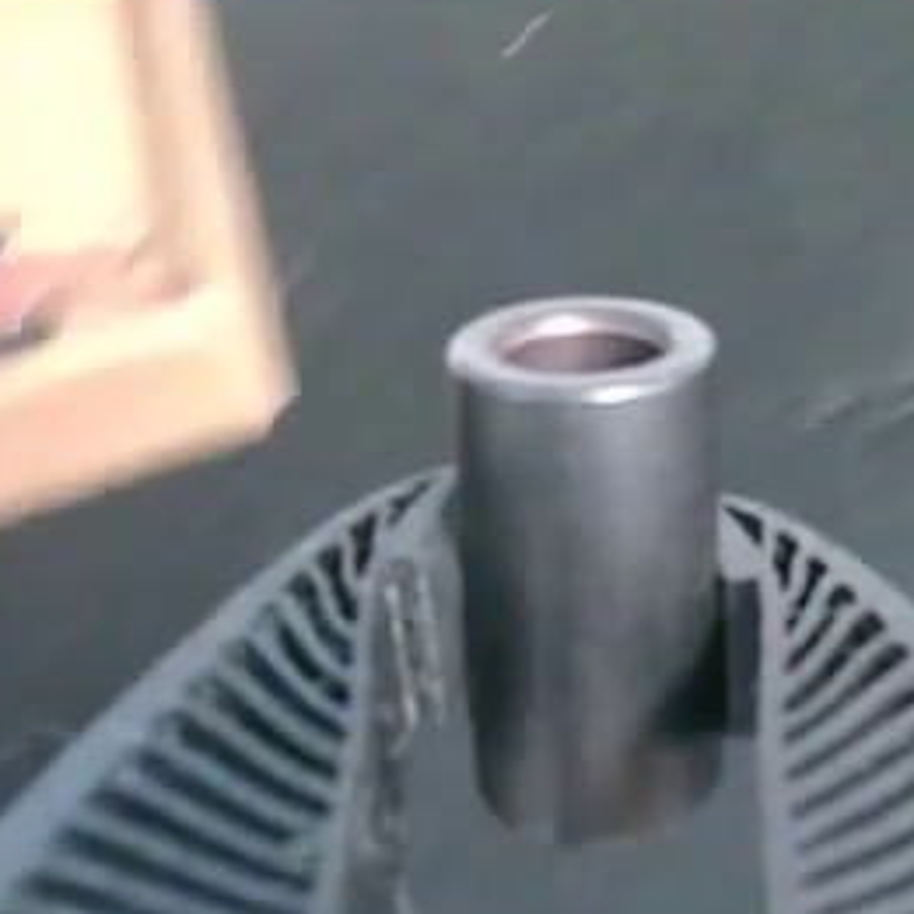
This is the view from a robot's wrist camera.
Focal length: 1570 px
(1) Could you tell me the width of the dark sleeve at pixel <579, 614>? Roughly is fine. Tell me briefly.
Solution: About 2 centimetres across.
(2) If you measured the dark sleeve at pixel <579, 614> with a tape, what would you get along its longest side? Roughly is fine. Tell me briefly.
Solution: About 4 centimetres, I think.
(3) Checking: how far is the dark sleeve at pixel <579, 614> from my camera right now? Roughly is fine. Answer in a sentence.
Solution: The camera is 11 centimetres from the dark sleeve at pixel <579, 614>.
